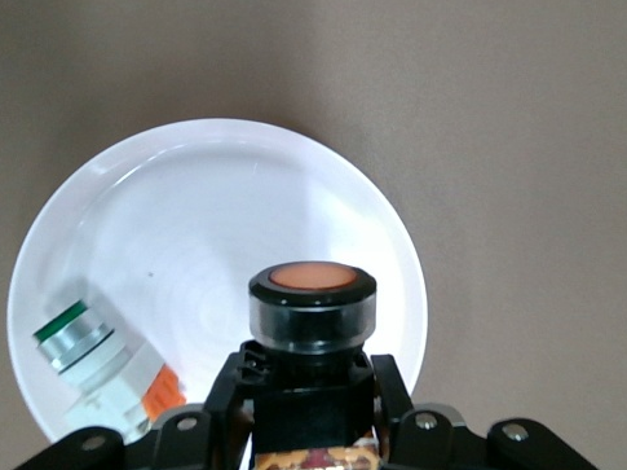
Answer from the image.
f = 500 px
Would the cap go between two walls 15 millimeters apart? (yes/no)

no

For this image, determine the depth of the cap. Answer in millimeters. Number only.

143

